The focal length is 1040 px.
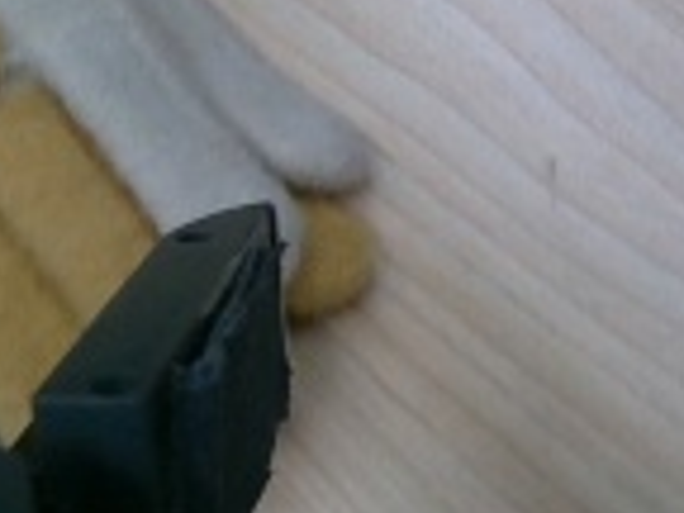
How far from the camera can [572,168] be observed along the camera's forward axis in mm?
179

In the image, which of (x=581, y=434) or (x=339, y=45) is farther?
(x=339, y=45)

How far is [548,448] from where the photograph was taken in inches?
6.44

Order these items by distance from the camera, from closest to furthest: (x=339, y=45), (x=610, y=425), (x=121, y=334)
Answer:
1. (x=121, y=334)
2. (x=610, y=425)
3. (x=339, y=45)

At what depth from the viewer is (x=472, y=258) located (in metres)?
0.177

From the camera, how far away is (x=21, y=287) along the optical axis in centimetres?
16.3

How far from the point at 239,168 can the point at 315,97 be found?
1.28 inches

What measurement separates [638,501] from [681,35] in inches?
3.36

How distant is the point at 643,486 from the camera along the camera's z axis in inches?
6.25

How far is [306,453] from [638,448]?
0.053m

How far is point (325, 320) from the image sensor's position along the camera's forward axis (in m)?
0.179

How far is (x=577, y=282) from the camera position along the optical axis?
17.2 centimetres

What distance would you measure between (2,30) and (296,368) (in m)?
0.071

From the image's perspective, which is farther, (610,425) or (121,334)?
(610,425)

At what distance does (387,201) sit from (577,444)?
54 mm

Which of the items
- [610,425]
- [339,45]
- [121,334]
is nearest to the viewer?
[121,334]

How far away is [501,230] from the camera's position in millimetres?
178

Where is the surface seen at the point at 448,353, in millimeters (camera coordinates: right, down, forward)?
(18, 16, 172)

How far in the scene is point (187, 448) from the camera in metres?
0.075

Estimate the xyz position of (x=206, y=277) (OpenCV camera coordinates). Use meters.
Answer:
(-0.011, 0.002, 0.088)

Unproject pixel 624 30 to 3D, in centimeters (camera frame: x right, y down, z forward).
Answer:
(5.3, -4.2, 18.7)

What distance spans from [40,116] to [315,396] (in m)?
0.062
